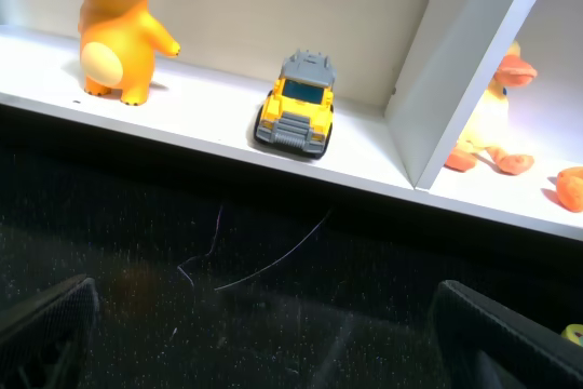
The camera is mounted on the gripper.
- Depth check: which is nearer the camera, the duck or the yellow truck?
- the yellow truck
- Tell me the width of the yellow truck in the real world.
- about 5.4 cm
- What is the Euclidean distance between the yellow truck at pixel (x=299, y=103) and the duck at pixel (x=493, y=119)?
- about 20.4 cm
